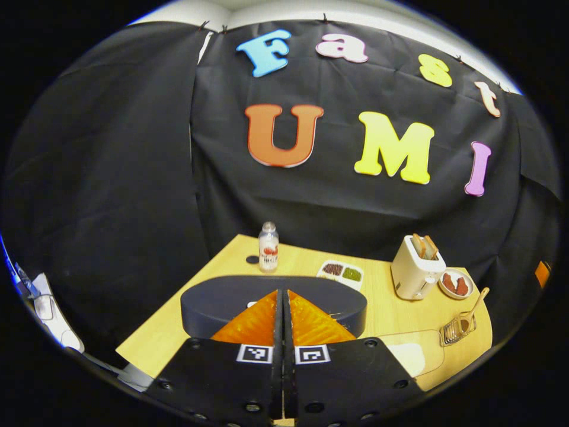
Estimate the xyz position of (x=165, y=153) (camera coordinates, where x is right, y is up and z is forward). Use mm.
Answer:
(-486, 279, 626)

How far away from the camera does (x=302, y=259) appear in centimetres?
67.4

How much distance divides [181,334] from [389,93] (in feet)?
3.71

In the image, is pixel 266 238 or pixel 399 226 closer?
pixel 266 238

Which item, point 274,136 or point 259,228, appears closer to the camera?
point 274,136

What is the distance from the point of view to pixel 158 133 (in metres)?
0.56

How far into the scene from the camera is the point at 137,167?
538 millimetres

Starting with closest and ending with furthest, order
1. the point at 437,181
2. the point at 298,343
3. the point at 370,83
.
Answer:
the point at 298,343, the point at 370,83, the point at 437,181

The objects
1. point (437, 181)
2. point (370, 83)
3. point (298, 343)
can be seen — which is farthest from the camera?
point (437, 181)

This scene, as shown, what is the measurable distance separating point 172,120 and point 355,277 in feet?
3.21

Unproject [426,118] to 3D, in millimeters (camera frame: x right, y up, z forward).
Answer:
(593, 459, 526)

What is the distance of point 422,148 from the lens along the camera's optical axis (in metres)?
0.58

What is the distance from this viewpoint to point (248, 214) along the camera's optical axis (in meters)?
0.84

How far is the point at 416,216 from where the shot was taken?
0.68 metres

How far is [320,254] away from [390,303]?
341mm

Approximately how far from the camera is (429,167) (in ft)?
1.98

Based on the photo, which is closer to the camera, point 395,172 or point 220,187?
point 395,172

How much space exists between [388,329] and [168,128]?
3.550 feet

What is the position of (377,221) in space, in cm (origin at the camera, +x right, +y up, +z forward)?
(39.4, -3.8, 73.1)

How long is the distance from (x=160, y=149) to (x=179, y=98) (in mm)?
270

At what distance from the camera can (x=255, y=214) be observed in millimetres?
824

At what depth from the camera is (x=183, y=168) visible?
0.73m

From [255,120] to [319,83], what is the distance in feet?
1.05
